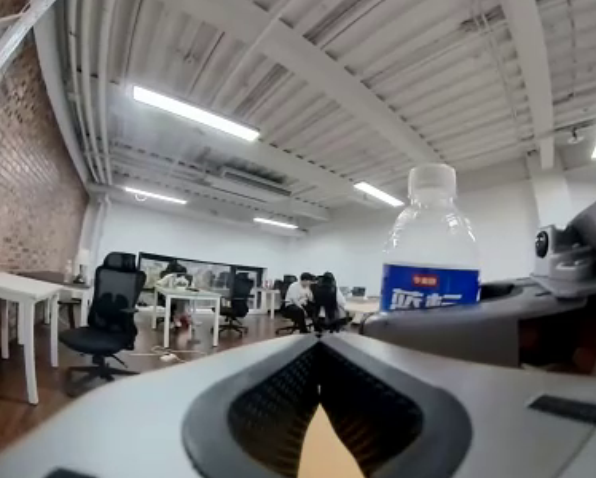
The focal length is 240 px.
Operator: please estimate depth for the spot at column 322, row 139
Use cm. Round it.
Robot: About 286 cm from the camera.
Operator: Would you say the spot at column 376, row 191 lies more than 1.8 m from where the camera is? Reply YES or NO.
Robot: YES
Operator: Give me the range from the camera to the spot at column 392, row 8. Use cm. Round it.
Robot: Close to 117 cm.
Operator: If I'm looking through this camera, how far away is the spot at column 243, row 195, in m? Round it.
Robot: The spot at column 243, row 195 sits about 4.21 m away.
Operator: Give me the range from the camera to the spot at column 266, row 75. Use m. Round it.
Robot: Maybe 1.89 m.
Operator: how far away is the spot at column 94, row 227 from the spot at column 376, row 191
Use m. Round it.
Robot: Somewhere around 4.60 m.
